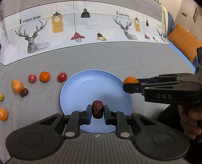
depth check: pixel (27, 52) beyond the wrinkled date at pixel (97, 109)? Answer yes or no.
Yes.

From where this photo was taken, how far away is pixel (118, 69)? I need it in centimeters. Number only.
36.9

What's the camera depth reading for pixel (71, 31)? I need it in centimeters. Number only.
44.5

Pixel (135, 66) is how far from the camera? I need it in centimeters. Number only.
40.2

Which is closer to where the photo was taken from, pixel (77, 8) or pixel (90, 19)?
pixel (77, 8)

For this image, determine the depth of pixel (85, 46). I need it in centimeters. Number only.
43.3

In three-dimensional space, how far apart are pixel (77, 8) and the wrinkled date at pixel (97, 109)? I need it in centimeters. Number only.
55.7

